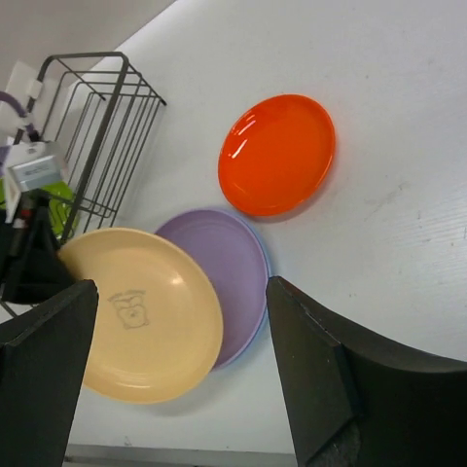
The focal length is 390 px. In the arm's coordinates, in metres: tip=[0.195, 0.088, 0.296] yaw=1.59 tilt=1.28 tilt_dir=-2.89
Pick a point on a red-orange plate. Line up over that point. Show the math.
Red-orange plate: at (275, 158)
Spot straight below the gripper: (373, 331)
Error right in the picture ≈ -0.075 m
Error up in the picture ≈ 0.204 m
Picture right, in the arm's axes = (cos(yaw), sin(yaw)) = (cos(1.59), sin(1.59)) = (-0.019, 1.000)
Picture up, in the arm's axes = (-sin(yaw), cos(yaw)) = (-1.000, -0.019)
Move = error right · picture right + error up · picture up = -0.075 · (-0.019, 1.000) + 0.204 · (-1.000, -0.019) = (-0.203, -0.079) m
New position = tip + move = (0.195, 0.088) + (-0.203, -0.079) = (-0.008, 0.009) m
Distance to move = √((-0.203)² + (-0.079)²) = 0.218 m
Lined up to begin with (within 0.02 m)? 0.218 ≥ 0.02, so no
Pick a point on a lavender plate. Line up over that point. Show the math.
Lavender plate: at (219, 240)
Spot straight below the gripper: (373, 331)
Error right in the picture ≈ -0.153 m
Error up in the picture ≈ 0.115 m
Picture right, in the arm's axes = (cos(yaw), sin(yaw)) = (cos(1.59), sin(1.59)) = (-0.019, 1.000)
Picture up, in the arm's axes = (-sin(yaw), cos(yaw)) = (-1.000, -0.019)
Move = error right · picture right + error up · picture up = -0.153 · (-0.019, 1.000) + 0.115 · (-1.000, -0.019) = (-0.112, -0.155) m
New position = tip + move = (0.195, 0.088) + (-0.112, -0.155) = (0.083, -0.067) m
Distance to move = √((-0.112)² + (-0.155)²) = 0.191 m
Lined up to begin with (within 0.02 m)? 0.191 ≥ 0.02, so no
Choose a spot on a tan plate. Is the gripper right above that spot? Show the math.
Tan plate: at (159, 323)
Spot straight below the gripper: (373, 331)
Error right in the picture ≈ -0.191 m
Error up in the picture ≈ 0.015 m
Picture right, in the arm's axes = (cos(yaw), sin(yaw)) = (cos(1.59), sin(1.59)) = (-0.019, 1.000)
Picture up, in the arm's axes = (-sin(yaw), cos(yaw)) = (-1.000, -0.019)
Move = error right · picture right + error up · picture up = -0.191 · (-0.019, 1.000) + 0.015 · (-1.000, -0.019) = (-0.011, -0.191) m
New position = tip + move = (0.195, 0.088) + (-0.011, -0.191) = (0.184, -0.103) m
Distance to move = √((-0.011)² + (-0.191)²) = 0.191 m
Lined up (within 0.02 m)? 0.191 ≥ 0.02, so no
